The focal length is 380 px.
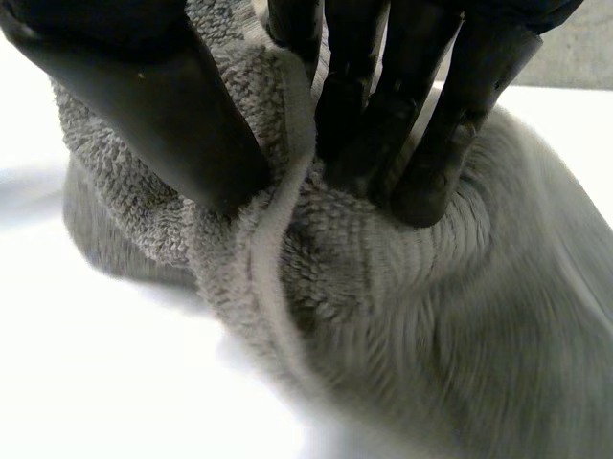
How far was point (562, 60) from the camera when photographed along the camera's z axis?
53.9cm

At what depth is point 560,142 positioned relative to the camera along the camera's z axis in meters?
0.413

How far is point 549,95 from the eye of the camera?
0.517 meters

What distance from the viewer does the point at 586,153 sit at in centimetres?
39.2

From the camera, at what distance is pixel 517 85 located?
0.580 meters

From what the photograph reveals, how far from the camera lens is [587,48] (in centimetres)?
51.8

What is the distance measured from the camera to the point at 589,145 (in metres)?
0.402

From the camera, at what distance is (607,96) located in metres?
0.500
